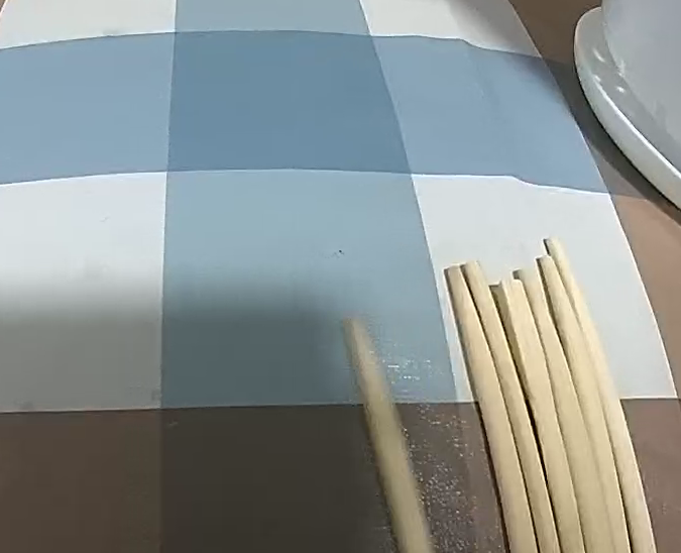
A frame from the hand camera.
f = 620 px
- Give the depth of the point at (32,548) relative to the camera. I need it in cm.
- approximately 9.5 cm
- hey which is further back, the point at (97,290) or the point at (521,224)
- the point at (521,224)
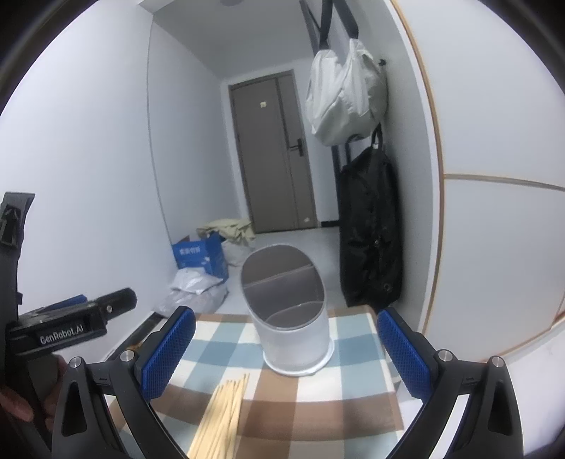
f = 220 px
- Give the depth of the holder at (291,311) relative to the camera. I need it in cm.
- approximately 26.4 cm
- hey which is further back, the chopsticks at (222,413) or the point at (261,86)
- the point at (261,86)
